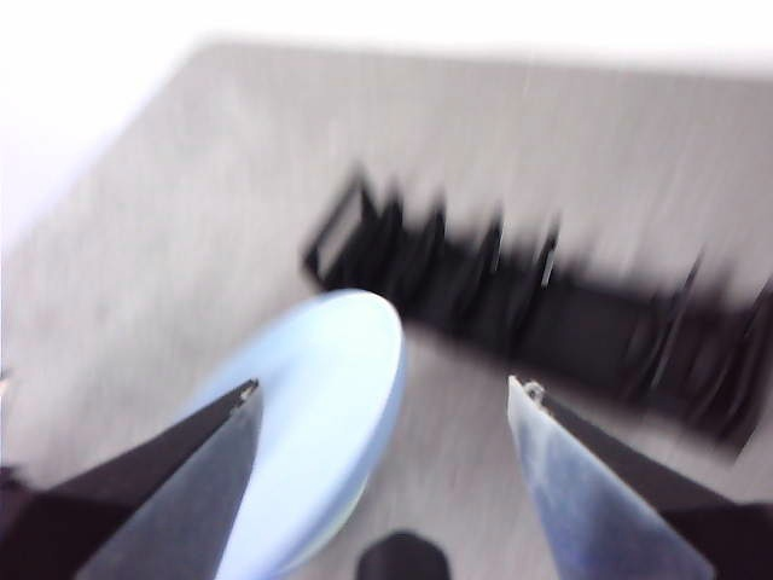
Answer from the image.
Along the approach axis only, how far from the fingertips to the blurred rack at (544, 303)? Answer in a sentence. The axial distance from the jaws to the blurred rack at (544, 303) is 0.358 m.
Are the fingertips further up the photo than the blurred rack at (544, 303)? No.
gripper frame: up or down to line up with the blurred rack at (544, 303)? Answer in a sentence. To aim directly at the blurred rack at (544, 303), the end effector must shift, in its own frame, down.
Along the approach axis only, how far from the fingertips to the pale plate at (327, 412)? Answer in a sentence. The axial distance from the jaws to the pale plate at (327, 412) is 0.193 m.
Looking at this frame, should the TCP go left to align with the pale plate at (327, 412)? Yes.
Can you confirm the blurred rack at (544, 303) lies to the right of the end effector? Yes.
